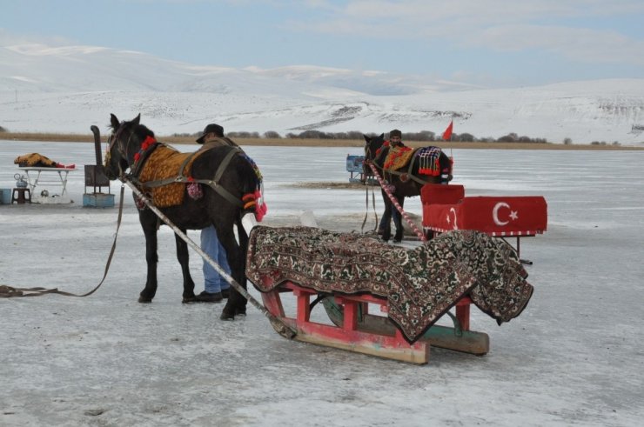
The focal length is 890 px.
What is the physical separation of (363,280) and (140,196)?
2.70 meters

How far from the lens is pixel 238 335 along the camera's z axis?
6.98 m

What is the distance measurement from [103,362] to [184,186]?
2.14m

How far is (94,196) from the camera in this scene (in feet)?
57.9

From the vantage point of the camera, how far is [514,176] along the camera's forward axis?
32500 mm

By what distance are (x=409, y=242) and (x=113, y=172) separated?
582 cm

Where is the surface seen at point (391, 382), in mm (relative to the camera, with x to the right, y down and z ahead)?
(440, 1073, 5629)

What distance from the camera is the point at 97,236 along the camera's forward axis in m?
13.1

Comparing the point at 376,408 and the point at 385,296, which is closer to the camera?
the point at 376,408

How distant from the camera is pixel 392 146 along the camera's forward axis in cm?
1368

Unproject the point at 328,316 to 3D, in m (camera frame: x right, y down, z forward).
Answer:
(0.05, 0.85, 7.33)

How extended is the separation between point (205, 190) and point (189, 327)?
4.03 feet

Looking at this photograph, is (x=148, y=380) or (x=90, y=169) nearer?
(x=148, y=380)

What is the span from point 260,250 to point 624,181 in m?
26.1

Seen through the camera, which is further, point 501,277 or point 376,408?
point 501,277

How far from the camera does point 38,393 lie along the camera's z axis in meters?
5.35

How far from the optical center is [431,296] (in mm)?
5840

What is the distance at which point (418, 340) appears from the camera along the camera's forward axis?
6004 mm

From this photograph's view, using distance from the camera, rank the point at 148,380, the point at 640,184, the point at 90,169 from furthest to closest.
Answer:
the point at 640,184, the point at 90,169, the point at 148,380

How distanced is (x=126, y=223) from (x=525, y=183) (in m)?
16.3

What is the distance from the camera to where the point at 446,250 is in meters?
5.95

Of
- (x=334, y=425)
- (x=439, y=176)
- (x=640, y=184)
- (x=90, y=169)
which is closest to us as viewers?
(x=334, y=425)

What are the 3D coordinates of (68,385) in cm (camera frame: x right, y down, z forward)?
(-158, 107, 552)
